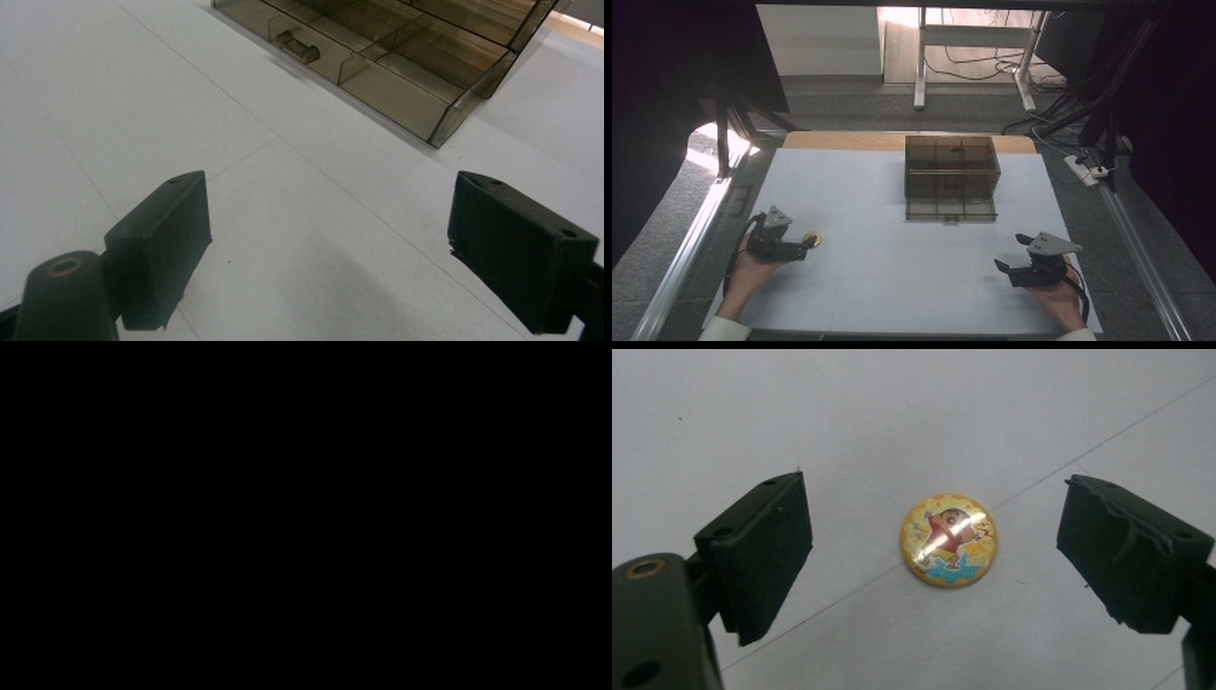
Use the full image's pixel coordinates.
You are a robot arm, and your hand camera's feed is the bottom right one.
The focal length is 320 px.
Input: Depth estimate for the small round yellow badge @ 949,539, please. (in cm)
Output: 14.0cm.
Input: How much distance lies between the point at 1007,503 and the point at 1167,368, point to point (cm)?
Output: 13.0cm.
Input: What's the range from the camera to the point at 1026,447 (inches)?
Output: 6.5in.
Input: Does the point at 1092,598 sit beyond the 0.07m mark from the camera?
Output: Yep.
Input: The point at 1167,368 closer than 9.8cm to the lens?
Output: Nope.
